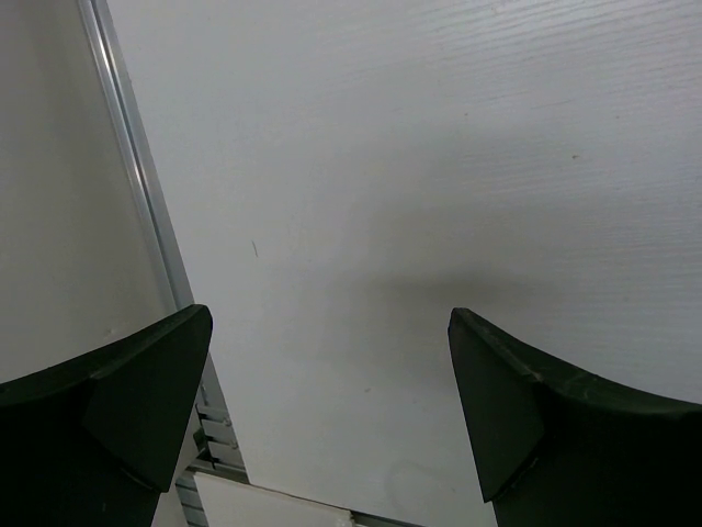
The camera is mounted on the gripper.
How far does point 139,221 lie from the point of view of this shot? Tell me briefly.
Point 139,221 is at a depth of 0.421 m.
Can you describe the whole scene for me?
Two dark gripper fingers reach in from the lower left and lower right over a mostly bare, pale surface with faint grain and a few small marks. A shiny metal strip runs down the left side, with another plain pale surface beyond it. Near the bottom left there are some metal slats or bars and the edge of a white panel.
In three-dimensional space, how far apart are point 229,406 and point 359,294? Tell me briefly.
Taking depth into account, point 229,406 and point 359,294 are 0.196 m apart.
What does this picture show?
A close view of a plain whitish surface with a metal strip along its left side, seen between two open dark gripper fingers.
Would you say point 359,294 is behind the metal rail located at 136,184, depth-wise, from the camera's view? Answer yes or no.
No.
